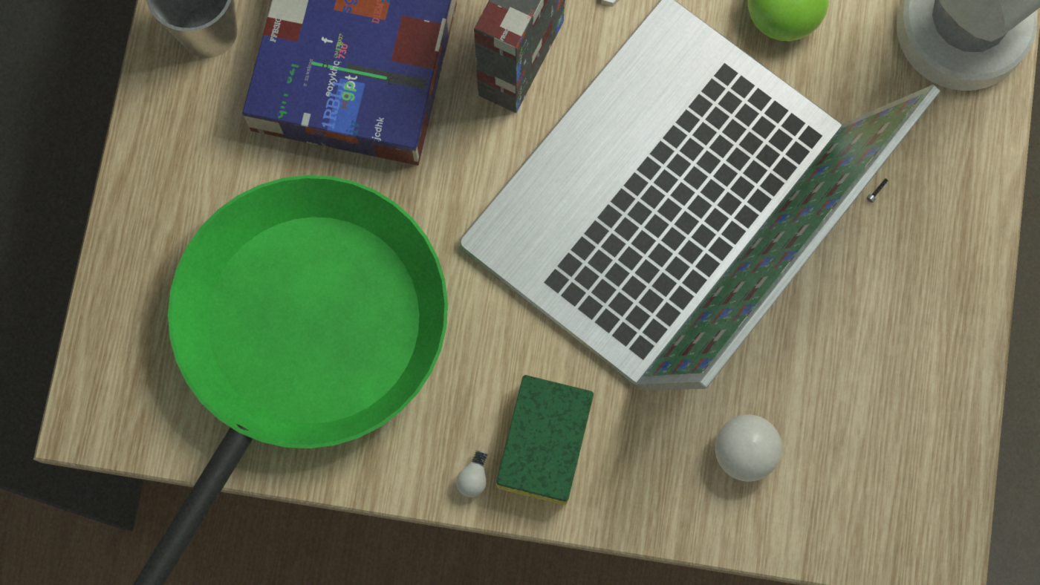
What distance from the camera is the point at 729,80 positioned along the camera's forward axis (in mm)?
1487

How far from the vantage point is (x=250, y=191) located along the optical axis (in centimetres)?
142.9

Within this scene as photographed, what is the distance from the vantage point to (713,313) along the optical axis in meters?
1.365

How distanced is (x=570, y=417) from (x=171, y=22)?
1.653 ft

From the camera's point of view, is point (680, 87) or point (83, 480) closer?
point (680, 87)

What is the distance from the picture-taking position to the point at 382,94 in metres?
1.442

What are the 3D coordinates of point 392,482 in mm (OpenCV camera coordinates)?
(-110, 164, 1419)

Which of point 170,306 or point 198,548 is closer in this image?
point 170,306

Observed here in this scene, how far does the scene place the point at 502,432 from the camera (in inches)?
56.26

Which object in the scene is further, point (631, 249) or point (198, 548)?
point (198, 548)

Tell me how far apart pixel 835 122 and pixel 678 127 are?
5.57 inches

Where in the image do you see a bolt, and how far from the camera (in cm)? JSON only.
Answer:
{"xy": [877, 190], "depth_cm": 147.3}

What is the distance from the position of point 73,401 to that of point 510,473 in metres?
0.390

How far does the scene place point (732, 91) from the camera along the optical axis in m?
1.486

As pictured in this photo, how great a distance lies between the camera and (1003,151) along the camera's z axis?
4.877ft

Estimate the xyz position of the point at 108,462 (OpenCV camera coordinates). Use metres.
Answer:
(-0.357, 0.147, 1.422)

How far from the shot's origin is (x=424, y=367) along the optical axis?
1.406m

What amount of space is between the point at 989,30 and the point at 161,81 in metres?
0.730

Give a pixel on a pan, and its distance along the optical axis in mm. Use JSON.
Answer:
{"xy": [299, 325], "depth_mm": 1445}
